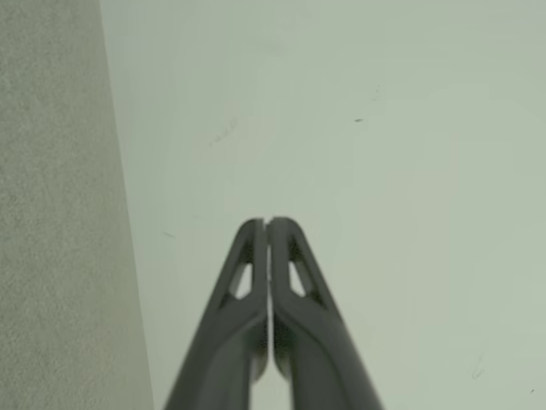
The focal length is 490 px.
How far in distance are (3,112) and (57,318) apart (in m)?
0.115

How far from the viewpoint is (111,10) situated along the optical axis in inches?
18.98

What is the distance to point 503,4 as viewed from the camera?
440 millimetres

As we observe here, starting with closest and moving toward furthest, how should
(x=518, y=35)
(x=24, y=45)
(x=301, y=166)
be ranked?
(x=24, y=45)
(x=518, y=35)
(x=301, y=166)

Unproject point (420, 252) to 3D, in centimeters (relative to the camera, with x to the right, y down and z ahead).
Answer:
(17.4, 5.5, 60.1)

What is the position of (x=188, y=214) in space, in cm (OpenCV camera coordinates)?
(-10.5, 1.0, 60.9)

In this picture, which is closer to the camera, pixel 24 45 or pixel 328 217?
pixel 24 45

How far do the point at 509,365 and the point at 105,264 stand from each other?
0.545m

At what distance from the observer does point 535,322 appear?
618 millimetres

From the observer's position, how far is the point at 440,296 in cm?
62.0

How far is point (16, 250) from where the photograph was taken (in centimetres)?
21.7

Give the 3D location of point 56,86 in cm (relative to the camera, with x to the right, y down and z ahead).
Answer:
(-11.3, -6.2, 24.7)

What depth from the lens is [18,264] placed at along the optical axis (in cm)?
22.0

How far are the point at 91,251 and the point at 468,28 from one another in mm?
386

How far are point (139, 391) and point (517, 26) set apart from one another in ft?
1.528

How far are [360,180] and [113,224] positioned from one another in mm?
306

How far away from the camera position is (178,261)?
643 millimetres

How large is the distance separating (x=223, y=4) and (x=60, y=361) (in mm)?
360

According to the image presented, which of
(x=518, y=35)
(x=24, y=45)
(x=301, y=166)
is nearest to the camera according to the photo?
(x=24, y=45)

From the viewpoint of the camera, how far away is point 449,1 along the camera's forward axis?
1.469 ft

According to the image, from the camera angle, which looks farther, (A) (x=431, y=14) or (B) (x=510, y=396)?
(B) (x=510, y=396)

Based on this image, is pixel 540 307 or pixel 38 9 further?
pixel 540 307

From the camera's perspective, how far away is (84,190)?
287mm
